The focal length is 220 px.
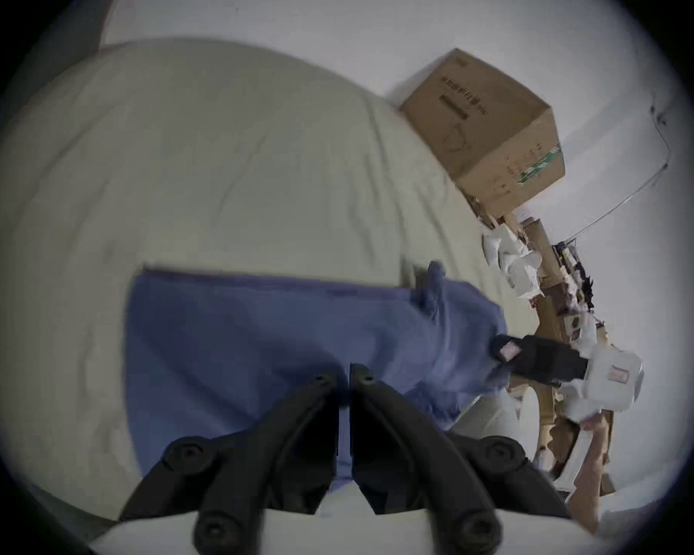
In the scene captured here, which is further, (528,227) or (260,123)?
(528,227)

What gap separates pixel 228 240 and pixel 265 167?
0.097 m

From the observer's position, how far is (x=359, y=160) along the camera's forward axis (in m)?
0.286

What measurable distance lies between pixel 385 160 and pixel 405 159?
8.6 centimetres

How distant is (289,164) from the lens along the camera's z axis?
0.214 meters

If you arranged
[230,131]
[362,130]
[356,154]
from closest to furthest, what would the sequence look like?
[230,131] → [356,154] → [362,130]

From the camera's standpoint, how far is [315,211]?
0.199 metres

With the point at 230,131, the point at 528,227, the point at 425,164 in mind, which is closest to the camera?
the point at 230,131

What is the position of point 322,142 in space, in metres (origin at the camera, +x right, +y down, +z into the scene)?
(-0.034, -0.190, 0.267)

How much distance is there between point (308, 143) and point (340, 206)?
117 millimetres

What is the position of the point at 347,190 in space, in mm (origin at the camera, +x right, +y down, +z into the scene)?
(1, -101, 238)

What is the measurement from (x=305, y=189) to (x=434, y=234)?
190mm

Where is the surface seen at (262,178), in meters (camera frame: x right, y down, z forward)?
(-0.082, -0.097, 0.188)

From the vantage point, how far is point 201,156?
164mm

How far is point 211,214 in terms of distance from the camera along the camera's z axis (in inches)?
5.87

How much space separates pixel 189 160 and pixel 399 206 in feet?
0.835

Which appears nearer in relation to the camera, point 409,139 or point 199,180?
point 199,180

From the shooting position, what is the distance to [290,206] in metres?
0.188

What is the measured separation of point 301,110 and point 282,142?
0.140 meters

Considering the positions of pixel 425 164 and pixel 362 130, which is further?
pixel 425 164

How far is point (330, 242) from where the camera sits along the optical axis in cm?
19.3

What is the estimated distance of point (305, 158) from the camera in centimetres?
23.1

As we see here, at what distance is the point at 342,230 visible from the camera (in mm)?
205
